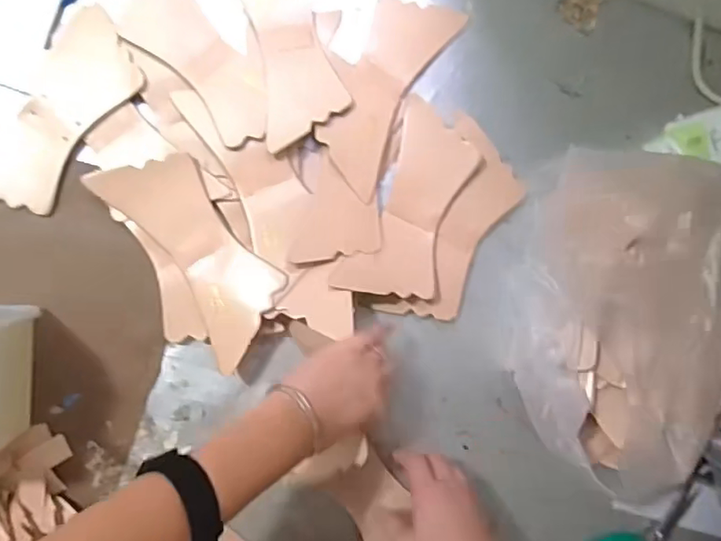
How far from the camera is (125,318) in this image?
1.819ft

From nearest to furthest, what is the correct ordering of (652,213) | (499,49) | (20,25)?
(652,213), (20,25), (499,49)

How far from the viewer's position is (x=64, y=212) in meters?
0.542

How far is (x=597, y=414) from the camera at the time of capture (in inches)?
21.83

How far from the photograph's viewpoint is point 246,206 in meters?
0.552

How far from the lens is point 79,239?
21.52 inches

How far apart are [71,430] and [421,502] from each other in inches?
13.07

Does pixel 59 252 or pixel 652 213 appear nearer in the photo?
pixel 652 213

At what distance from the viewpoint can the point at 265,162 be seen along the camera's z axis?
1.816 feet

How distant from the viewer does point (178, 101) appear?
548 millimetres

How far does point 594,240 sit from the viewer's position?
1.672 ft

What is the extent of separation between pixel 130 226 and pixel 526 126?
415 mm

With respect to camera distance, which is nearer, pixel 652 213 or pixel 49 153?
pixel 652 213

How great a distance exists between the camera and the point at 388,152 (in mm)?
586

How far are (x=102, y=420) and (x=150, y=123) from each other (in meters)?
0.289

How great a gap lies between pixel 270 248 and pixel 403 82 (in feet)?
0.720

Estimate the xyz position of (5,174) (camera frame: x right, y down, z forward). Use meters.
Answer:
(-0.328, -0.088, 0.526)

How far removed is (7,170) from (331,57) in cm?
32.5

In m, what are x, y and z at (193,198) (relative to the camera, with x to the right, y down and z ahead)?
(-0.158, -0.068, 0.542)

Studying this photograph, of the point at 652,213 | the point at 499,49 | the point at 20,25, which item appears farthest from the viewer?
the point at 499,49

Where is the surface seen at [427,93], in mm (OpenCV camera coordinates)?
(69, -183, 597)

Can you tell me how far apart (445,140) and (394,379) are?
0.835 feet
